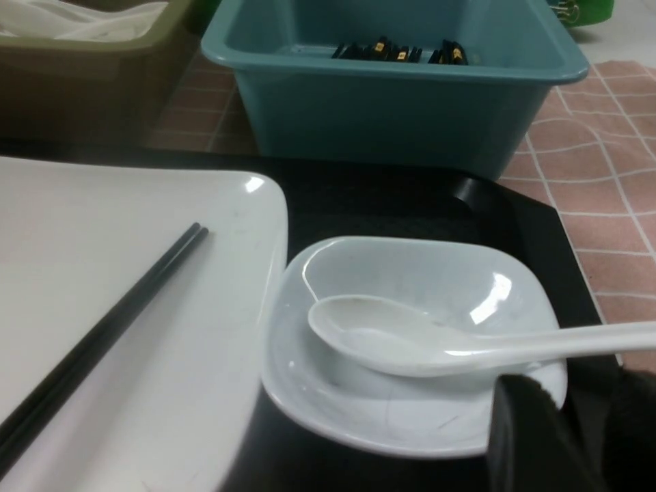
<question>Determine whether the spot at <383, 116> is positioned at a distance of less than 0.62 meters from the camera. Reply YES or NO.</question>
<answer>YES</answer>
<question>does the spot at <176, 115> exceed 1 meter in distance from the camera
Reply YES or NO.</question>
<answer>NO</answer>
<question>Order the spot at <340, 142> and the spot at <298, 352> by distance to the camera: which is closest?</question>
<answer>the spot at <298, 352></answer>
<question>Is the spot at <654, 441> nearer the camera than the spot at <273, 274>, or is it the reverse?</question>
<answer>the spot at <654, 441></answer>
